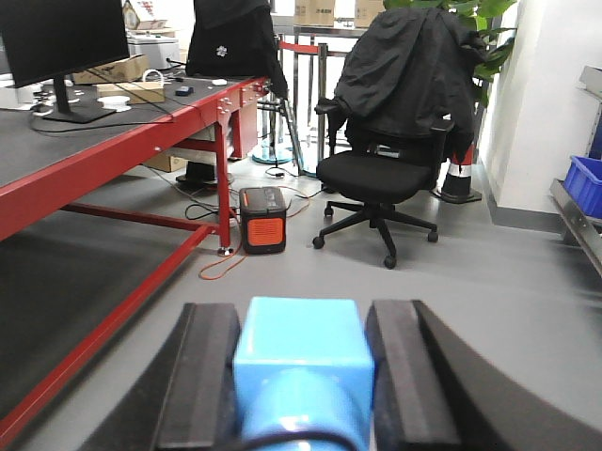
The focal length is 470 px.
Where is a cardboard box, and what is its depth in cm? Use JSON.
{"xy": [128, 69], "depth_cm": 198.3}
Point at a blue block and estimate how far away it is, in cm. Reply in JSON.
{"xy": [304, 364], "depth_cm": 8.9}
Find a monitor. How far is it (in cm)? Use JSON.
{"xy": [53, 38], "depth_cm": 138.6}
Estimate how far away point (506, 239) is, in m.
2.46
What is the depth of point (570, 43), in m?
2.14
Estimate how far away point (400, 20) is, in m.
2.27
